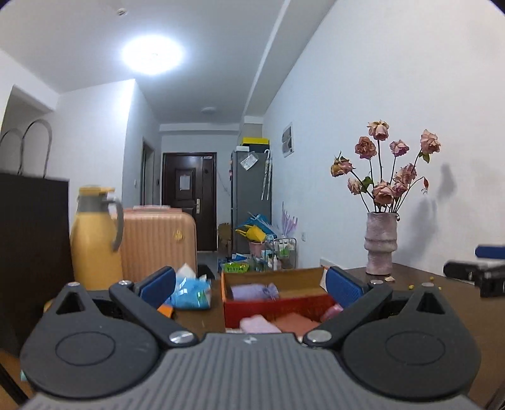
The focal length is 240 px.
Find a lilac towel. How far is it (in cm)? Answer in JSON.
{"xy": [255, 291], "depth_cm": 59.6}
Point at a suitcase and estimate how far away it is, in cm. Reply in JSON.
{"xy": [158, 235], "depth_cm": 64.4}
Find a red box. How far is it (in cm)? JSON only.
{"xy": [302, 301], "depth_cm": 46.8}
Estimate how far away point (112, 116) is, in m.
2.503
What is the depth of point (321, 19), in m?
1.424
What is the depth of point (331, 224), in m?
1.648
